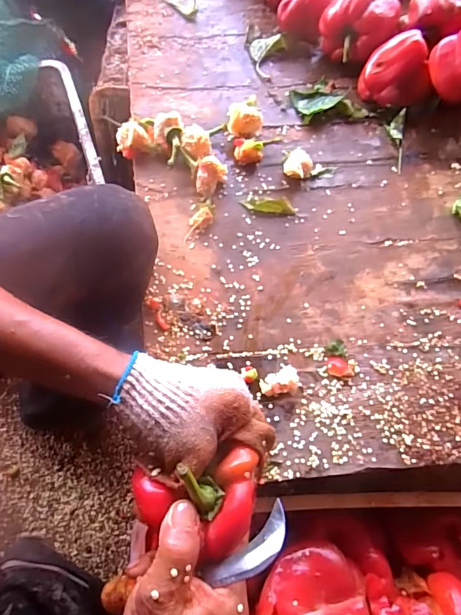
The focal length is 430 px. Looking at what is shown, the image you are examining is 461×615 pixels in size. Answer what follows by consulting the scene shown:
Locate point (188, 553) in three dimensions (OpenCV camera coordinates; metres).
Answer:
(-0.029, 0.161, 0.272)

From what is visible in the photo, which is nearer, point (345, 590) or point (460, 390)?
point (345, 590)

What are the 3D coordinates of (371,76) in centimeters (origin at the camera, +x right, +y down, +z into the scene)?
(20.1, -33.4, 67.4)

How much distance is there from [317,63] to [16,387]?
798 millimetres

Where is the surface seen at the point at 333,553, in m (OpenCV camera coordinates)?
(0.116, 0.287, 0.497)

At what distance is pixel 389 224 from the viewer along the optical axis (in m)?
0.614

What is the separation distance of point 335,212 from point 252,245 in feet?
0.425

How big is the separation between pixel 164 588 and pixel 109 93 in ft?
2.299

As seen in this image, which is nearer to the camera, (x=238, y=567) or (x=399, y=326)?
(x=238, y=567)

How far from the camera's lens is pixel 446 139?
2.283 ft

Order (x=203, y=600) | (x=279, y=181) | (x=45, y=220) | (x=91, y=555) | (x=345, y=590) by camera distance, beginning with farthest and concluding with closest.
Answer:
1. (x=91, y=555)
2. (x=279, y=181)
3. (x=345, y=590)
4. (x=45, y=220)
5. (x=203, y=600)

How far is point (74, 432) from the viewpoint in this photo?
2.581ft

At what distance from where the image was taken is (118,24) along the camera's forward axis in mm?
769

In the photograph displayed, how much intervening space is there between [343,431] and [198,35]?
0.663m

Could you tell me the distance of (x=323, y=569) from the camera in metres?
0.480

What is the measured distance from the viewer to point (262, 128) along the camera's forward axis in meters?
0.660

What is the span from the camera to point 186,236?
570 millimetres

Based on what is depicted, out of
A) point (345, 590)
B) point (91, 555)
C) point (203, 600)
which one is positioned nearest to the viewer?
point (203, 600)

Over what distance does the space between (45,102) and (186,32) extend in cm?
30.7

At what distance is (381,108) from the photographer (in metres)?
0.692

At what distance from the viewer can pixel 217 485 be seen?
0.301 m

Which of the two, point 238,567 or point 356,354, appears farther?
point 356,354

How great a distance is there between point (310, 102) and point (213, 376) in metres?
0.529
